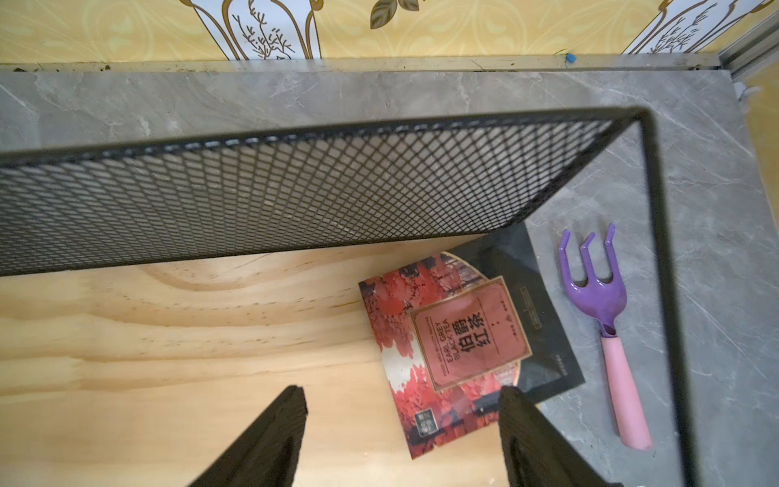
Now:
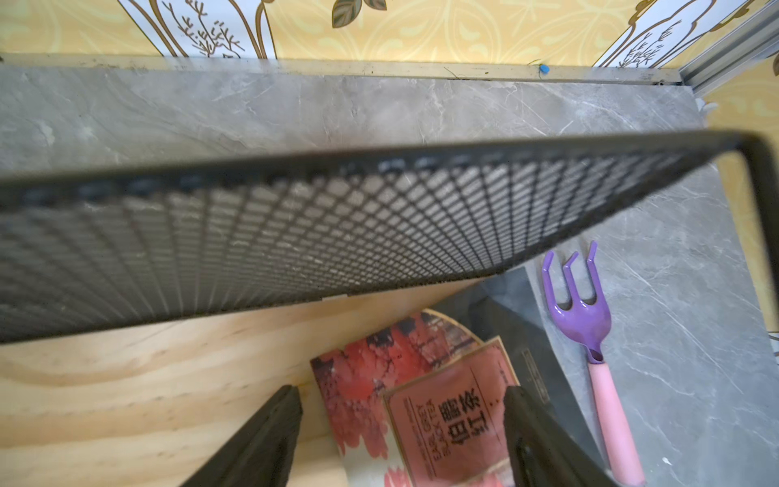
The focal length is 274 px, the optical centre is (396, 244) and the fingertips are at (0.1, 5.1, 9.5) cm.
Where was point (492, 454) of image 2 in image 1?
[492, 360]
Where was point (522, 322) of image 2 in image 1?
[522, 267]
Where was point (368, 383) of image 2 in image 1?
[400, 303]
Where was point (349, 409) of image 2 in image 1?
[385, 321]
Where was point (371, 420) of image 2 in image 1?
[402, 330]
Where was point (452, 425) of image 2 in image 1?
[461, 337]
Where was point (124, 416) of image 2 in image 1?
[235, 313]
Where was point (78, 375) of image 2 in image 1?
[206, 285]
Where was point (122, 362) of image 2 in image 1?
[233, 278]
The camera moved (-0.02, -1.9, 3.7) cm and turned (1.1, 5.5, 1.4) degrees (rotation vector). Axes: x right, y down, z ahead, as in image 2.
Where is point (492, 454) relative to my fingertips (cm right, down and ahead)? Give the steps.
Match in image 1: (492, 360)
Lens distortion: small
With the camera's turn undone = (492, 360) rotated by (-1.1, -5.5, -1.4) degrees = (467, 361)
Parallax in y = 361 - 454 = -93 px
Pixels from centre = 361 - 244 = 117 px
Depth = (focal length * move down - pixels from centre * move ahead) / parallax = (274 * (-1.9) - 117 * 3.7) / (-93) = (-520.6 - 432.9) / (-93) = -953.5 / (-93) = 10.3 cm
Right of the camera ~ 3.6 cm
Down from the camera ~ 7.4 cm
Offset = (right, down, depth) - fingertips = (3.6, 7.4, 10.3) - (0.1, 5.1, 9.5) = (3.5, 2.3, 0.8) cm
Between the fingers? no
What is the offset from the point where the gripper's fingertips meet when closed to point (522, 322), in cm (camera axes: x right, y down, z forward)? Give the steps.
Match in image 1: (522, 267)
Lens distortion: small
With the camera's turn undone = (522, 267) rotated by (-1.1, -5.5, -1.4) degrees = (492, 269)
Parallax in y = 269 - 322 = -53 px
Pixels from centre = 269 - 244 = 25 px
Depth = (focal length * move down - pixels from centre * move ahead) / parallax = (274 * (-1.9) - 25 * 3.7) / (-53) = (-520.6 - 92.5) / (-53) = -613.1 / (-53) = 11.6 cm
Right of the camera ~ 5.3 cm
Down from the camera ~ 3.1 cm
Offset = (right, down, depth) - fingertips = (5.3, 3.1, 11.6) - (0.1, 5.1, 9.5) = (5.2, -2.0, 2.1) cm
Between the fingers? no
